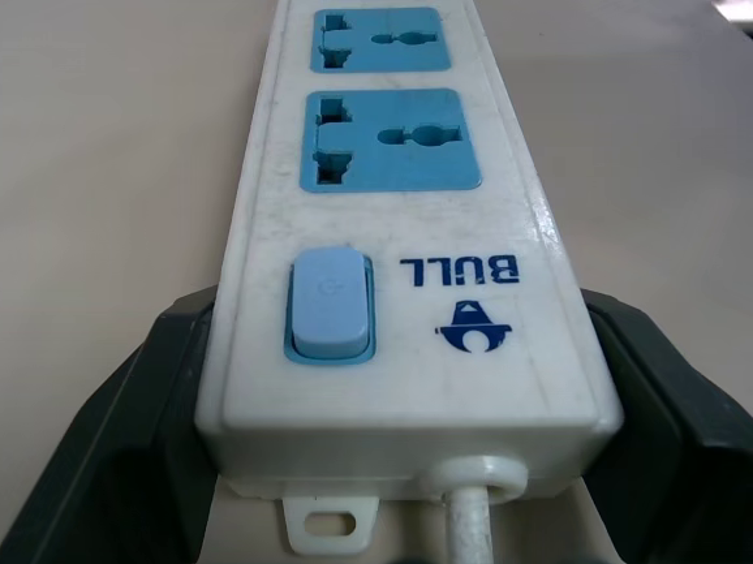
width across the blue switch: 0.011 metres
camera-to-blue switch distance: 0.071 metres
